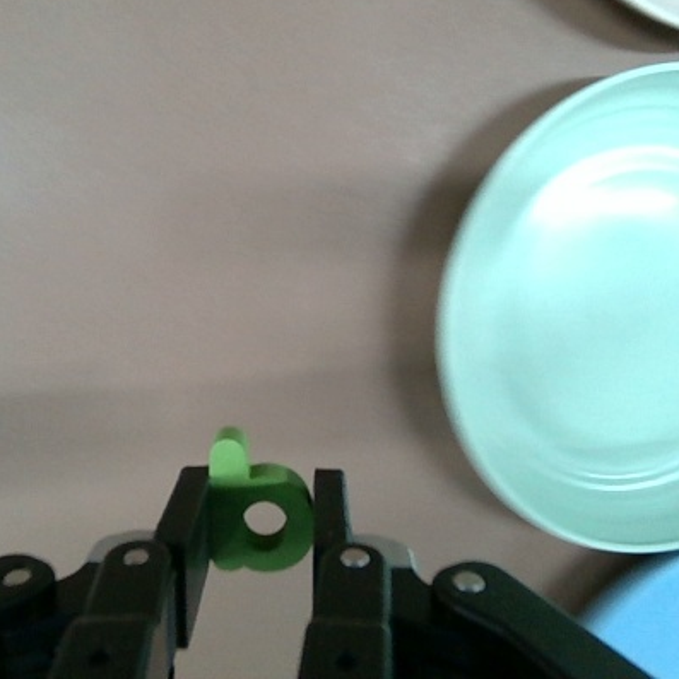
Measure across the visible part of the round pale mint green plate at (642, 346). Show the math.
Real span ≈ 19.4 cm
Opposite edges: (641, 69), (641, 551)
Span in the image = 551 - 69 = 482 px
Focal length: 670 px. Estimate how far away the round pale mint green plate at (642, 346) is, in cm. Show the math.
Depth = focal length · real span / span in the image = 670 · 19.4 / 482 = 27.0 cm
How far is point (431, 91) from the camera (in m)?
0.261
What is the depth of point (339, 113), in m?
0.256
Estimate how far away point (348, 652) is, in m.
0.087
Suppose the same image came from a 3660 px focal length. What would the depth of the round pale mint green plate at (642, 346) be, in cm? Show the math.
Depth = focal length · real span / span in the image = 3660 · 19.4 / 482 = 147.3 cm
